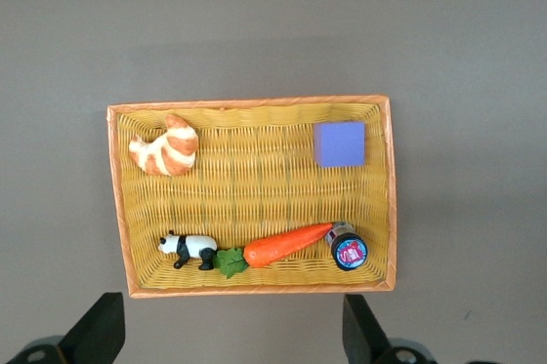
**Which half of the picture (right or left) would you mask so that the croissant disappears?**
left

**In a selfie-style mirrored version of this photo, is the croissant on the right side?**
yes

